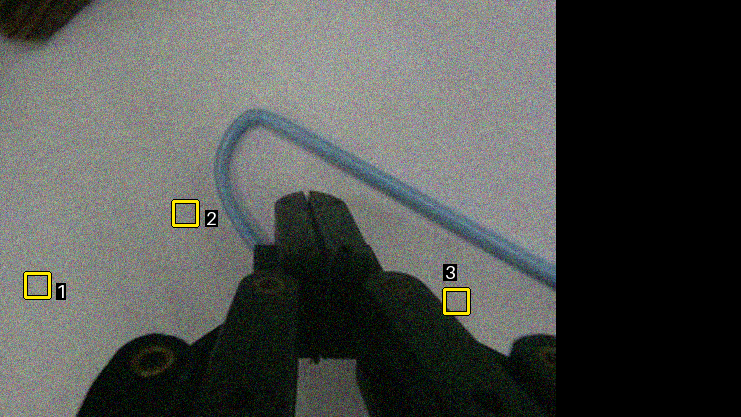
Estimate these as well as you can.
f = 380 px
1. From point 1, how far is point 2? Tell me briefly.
My estimate is 6.2cm.
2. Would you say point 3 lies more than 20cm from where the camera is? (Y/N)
N.
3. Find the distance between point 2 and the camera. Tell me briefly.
12.2cm.
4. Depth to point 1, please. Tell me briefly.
Around 13.2cm.
